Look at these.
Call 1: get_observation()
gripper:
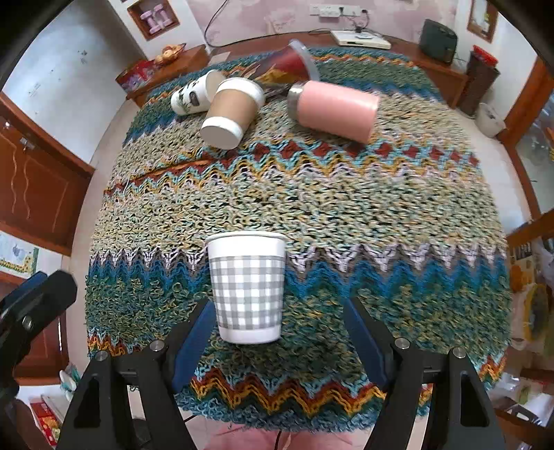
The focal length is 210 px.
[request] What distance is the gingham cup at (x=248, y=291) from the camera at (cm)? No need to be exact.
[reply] 15cm
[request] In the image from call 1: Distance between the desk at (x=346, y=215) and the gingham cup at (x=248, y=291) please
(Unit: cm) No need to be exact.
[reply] 13cm
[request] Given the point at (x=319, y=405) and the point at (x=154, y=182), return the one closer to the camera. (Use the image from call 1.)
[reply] the point at (x=319, y=405)
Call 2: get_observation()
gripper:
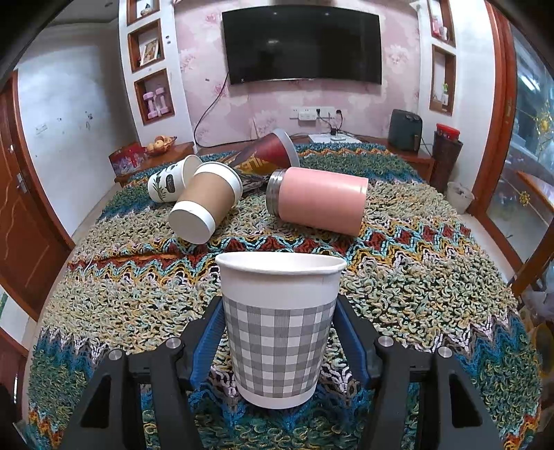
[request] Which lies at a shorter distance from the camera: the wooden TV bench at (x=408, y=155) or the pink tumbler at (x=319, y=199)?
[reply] the pink tumbler
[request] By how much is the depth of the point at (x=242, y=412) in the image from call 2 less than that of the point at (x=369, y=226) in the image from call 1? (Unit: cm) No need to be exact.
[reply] 9cm
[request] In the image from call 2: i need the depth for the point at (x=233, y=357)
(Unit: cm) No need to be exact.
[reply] 10cm
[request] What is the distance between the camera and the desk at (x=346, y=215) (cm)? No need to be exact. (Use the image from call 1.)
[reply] 21cm
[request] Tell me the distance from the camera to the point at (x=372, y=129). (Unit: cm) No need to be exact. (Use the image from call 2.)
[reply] 143cm
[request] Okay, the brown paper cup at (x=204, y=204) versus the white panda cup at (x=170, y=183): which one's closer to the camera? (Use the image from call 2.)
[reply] the brown paper cup
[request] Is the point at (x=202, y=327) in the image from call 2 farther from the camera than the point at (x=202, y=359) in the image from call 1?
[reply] no
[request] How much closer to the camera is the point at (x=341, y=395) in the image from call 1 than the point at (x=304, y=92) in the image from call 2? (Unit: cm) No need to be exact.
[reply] 107cm
